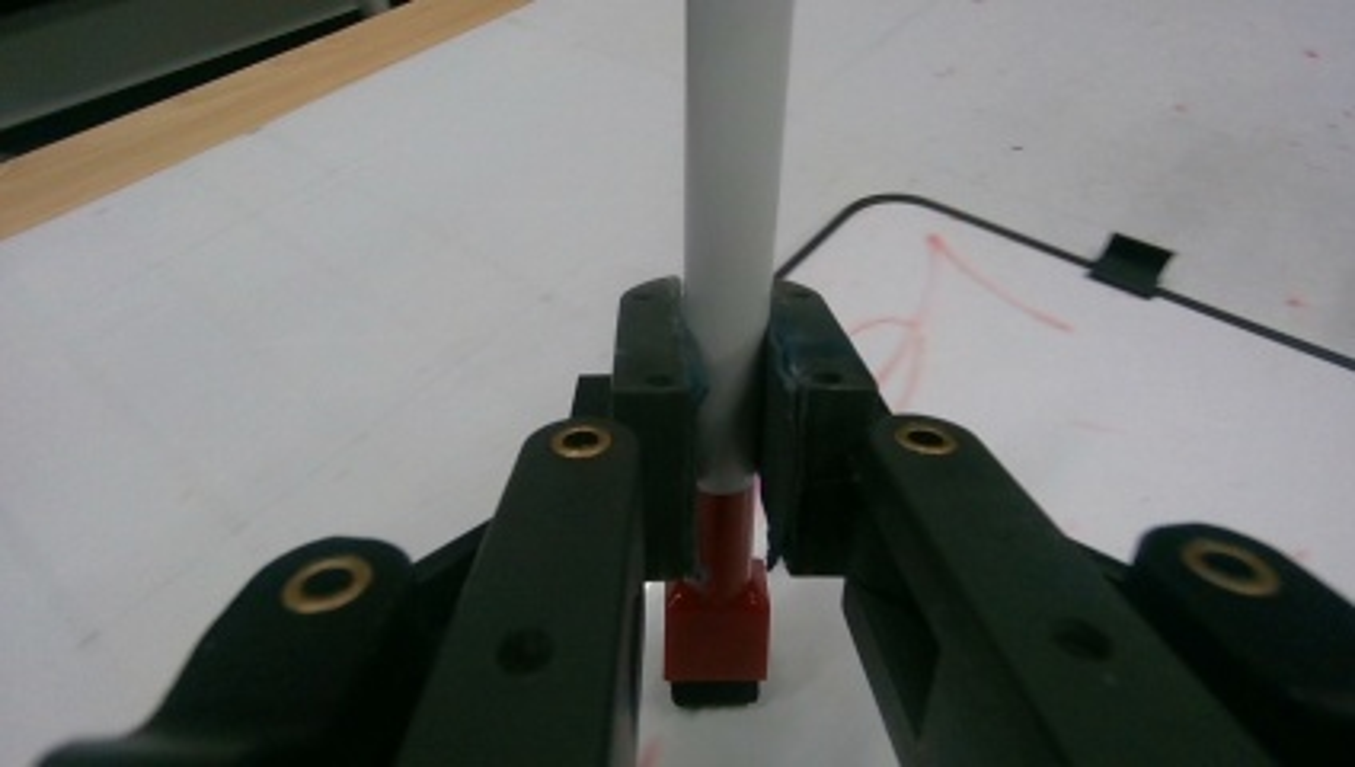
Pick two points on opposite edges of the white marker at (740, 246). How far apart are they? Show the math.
Real size ~ 1.1 cm
Edge pixels: (685, 246), (771, 247)
Size in pixels = sqrt((771 - 685)**2 + (247 - 246)**2) = 86 px
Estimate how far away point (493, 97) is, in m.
0.266
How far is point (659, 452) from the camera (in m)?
0.079
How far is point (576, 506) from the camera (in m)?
0.064
